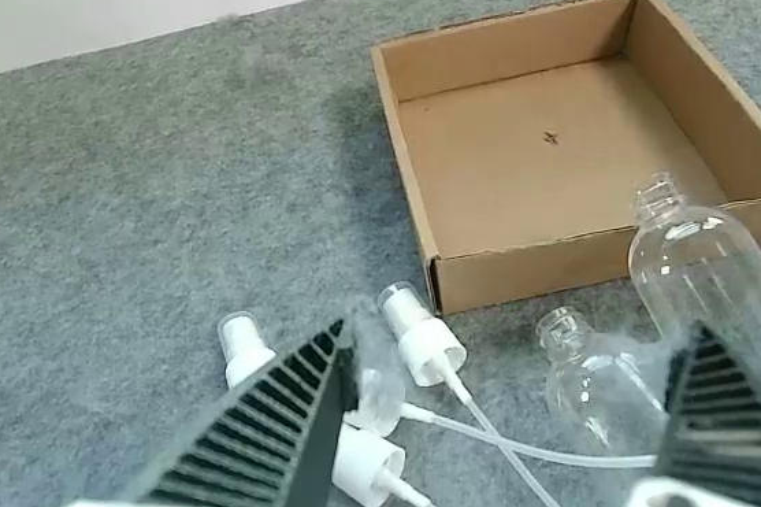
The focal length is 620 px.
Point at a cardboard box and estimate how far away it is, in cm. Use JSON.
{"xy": [533, 118], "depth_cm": 33.2}
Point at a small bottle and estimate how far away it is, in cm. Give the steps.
Location: (600, 392)
Edges: (595, 330), (613, 453)
Span in the image = √((613 - 595)² + (453 - 330)²) = 124 px
Physical span ≈ 4.8 cm
Distance = focal length × physical span / span in the image = 620 × 4.8 / 124 = 24.0 cm
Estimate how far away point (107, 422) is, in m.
0.25
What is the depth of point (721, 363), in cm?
10.7
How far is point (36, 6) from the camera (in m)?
0.41
